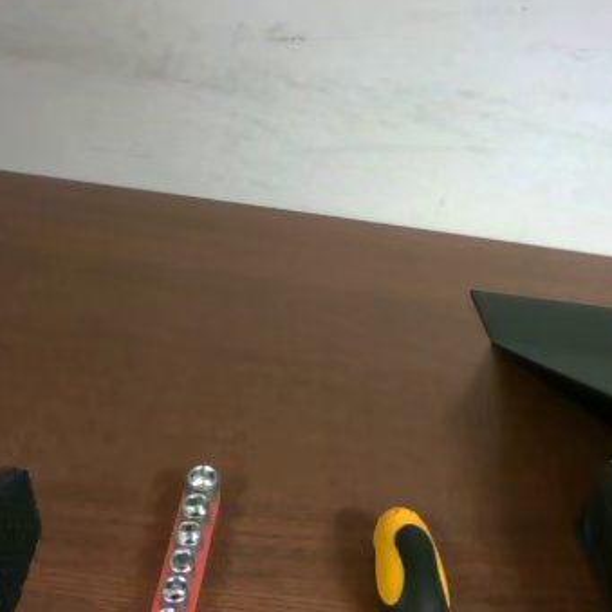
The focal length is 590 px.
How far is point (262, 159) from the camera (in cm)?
60.5
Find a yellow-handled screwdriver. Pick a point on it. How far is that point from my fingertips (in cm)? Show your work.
Where the fingertips would meet: pixel (312, 496), depth ≈ 9.5 cm
Yellow-handled screwdriver: pixel (410, 567), depth ≈ 24.3 cm
Forward = object depth - fingertip depth = 24.3 - 9.5 = 14.8 cm
Right of the fingertips ≈ 3.9 cm
Down from the fingertips ≈ 8.2 cm
Total distance = √(forward² + right² + down²) = √(14.8² + 3.9² + 8.2²) = 17.4 cm
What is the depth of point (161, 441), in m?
0.321
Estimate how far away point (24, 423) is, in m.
0.317
